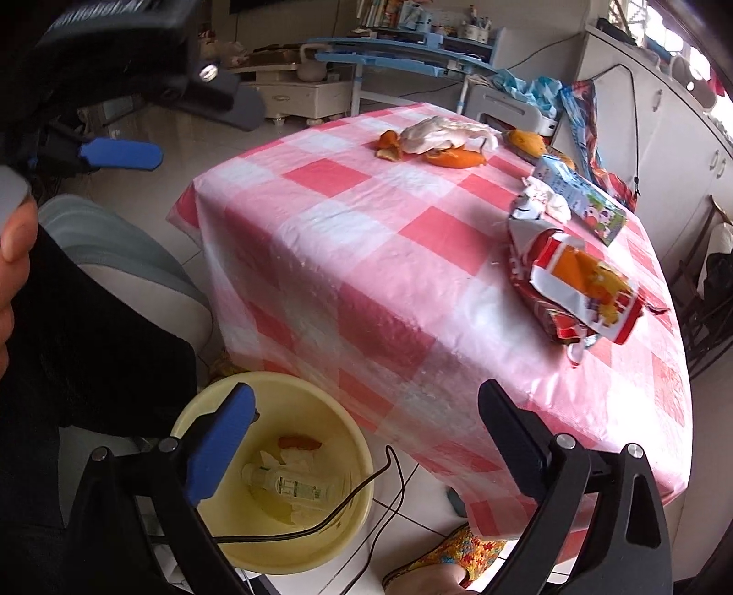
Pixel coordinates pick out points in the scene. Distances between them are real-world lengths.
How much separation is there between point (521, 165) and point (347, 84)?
1401 millimetres

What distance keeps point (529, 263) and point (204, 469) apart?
0.18 metres

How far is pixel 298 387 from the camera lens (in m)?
0.27

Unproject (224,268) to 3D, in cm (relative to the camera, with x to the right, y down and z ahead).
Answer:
(-13.8, -3.7, 24.2)

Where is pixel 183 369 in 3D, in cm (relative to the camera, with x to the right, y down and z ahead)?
(-22.3, 7.5, 28.0)

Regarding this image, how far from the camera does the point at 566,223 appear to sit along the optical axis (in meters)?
0.23

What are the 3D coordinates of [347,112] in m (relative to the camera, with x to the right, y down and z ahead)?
(-0.123, -1.131, 1.339)

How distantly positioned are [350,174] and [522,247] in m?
0.15

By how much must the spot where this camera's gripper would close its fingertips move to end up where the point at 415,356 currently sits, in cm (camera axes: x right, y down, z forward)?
(2.3, -1.1, 1.2)

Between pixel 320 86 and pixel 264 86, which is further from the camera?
pixel 264 86

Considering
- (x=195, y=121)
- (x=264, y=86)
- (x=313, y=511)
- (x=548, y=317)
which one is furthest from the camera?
(x=195, y=121)

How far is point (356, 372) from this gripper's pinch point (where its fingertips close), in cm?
8.2

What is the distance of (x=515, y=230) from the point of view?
0.16 metres

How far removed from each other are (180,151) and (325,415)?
68.73 inches

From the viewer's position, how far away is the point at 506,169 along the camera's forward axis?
289 millimetres

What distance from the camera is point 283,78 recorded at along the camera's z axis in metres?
1.18

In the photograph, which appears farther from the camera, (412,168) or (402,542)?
(402,542)

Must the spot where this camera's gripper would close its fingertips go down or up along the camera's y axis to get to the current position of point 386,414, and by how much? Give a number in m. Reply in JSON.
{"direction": "down", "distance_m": 0.059}

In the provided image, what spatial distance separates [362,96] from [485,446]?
162.1 centimetres

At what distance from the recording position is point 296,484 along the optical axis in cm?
35.2

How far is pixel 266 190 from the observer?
0.607ft

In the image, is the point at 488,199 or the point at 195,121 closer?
the point at 488,199

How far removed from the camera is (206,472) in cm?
6.1

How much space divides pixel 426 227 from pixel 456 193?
0.07m

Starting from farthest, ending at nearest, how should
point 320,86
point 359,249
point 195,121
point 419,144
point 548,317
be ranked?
point 195,121, point 320,86, point 419,144, point 359,249, point 548,317

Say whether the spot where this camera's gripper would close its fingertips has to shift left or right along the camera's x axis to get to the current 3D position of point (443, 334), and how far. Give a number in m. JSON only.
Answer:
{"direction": "right", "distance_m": 0.034}

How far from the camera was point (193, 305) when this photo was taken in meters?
0.42
